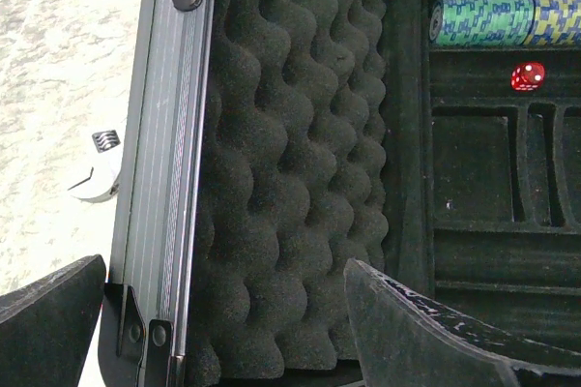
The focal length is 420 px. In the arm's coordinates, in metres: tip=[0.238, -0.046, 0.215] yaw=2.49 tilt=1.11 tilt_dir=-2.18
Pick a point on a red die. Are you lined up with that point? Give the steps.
Red die: at (530, 73)
Going straight down, the gripper lands at: (228, 272)
Offset right in the image ≈ 0.227 m
Offset up in the image ≈ 0.178 m
Image right, in the arm's axes = (cos(yaw), sin(yaw)) = (cos(2.49), sin(2.49)) = (-0.795, 0.606)
Image up, in the arm's axes = (-sin(yaw), cos(yaw)) = (-0.606, -0.795)
Move = offset right * image right + offset up * image up = 0.227 * (-0.795, 0.606) + 0.178 * (-0.606, -0.795) = (-0.288, -0.004) m
Target = tip + move = (0.238, -0.046) + (-0.288, -0.004) = (-0.050, -0.050) m
Length of the move = sqrt((-0.288)^2 + (-0.004)^2) = 0.288 m
Lined up (within 0.02 m)? 0.288 >= 0.02, so no
